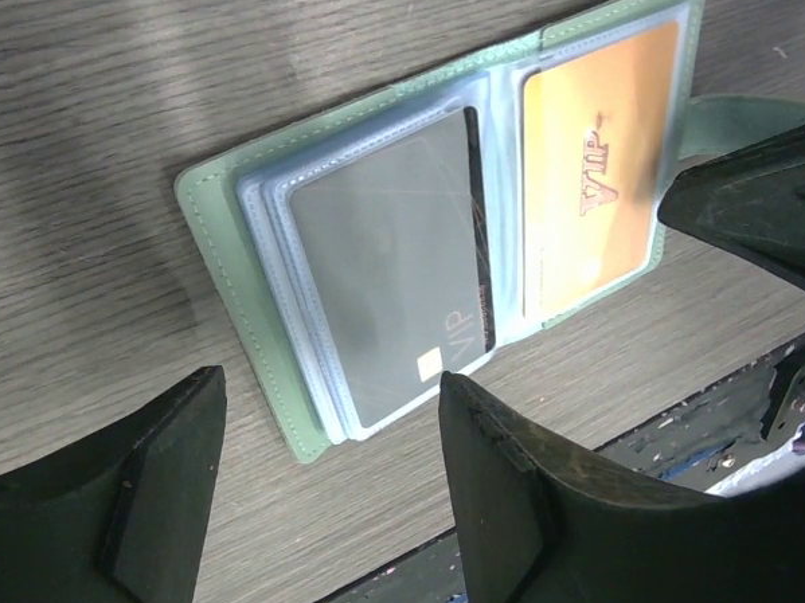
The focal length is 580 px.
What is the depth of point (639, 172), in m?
0.188
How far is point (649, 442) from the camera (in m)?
0.315
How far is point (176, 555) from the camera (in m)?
0.106
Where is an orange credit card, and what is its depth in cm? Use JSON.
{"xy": [594, 101], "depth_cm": 16.4}
